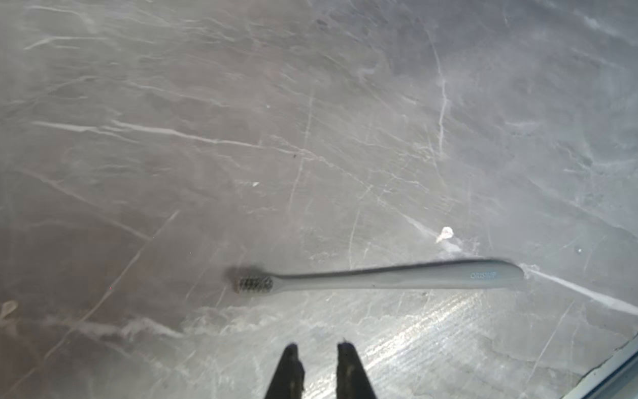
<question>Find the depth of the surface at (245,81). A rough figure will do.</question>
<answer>21cm.</answer>
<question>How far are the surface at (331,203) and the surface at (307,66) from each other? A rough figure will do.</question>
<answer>9cm.</answer>
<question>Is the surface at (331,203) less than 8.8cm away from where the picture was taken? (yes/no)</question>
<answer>No.</answer>
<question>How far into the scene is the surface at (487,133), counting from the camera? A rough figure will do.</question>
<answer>24cm.</answer>
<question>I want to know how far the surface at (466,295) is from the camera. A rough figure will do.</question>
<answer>23cm.</answer>
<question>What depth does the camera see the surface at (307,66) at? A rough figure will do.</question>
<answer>22cm.</answer>
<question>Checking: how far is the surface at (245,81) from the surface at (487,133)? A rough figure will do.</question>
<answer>17cm.</answer>
